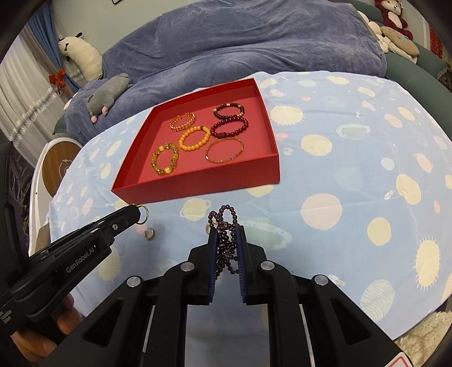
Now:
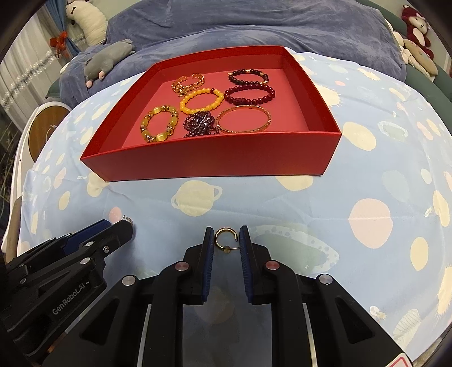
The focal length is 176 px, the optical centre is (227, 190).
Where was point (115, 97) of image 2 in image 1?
[124, 136]
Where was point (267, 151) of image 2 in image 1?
[233, 174]
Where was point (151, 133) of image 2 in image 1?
[160, 167]
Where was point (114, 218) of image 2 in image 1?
[140, 230]
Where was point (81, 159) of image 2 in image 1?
[111, 191]
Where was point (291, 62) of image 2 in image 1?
[258, 94]
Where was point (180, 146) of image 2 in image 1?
[183, 177]
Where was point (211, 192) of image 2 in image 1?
[204, 204]
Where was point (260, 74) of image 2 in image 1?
[238, 106]
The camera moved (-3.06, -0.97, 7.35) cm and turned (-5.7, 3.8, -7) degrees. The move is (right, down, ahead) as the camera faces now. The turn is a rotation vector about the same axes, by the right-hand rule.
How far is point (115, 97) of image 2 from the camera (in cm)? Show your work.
Same point in image 1: (124, 136)
Lens distortion: too large to triangulate
Depth ≈ 32.2 cm
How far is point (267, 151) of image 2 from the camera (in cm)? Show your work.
Same point in image 1: (233, 174)
Lens distortion: small
Corrected for the turn = (233, 174) rotated by (5.7, -3.8, 7) degrees = (224, 156)
Disparity in x = 224 - 267 = -43 px
Pixels from centre = 224 - 227 = -3 px
Depth = (focal length * move right - pixels from centre * move ahead) / disparity = (176 * (-3.06) - (-3) * 7.35) / (-43) = (-538.56 - (-22.05)) / (-43) = -516.51 / (-43) = 12.0 cm
